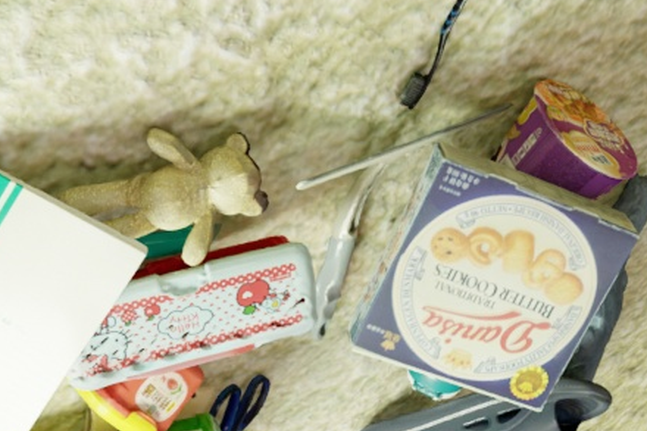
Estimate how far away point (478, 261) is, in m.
1.082
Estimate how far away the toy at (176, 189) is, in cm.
99.8
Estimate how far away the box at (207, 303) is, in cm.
102.7
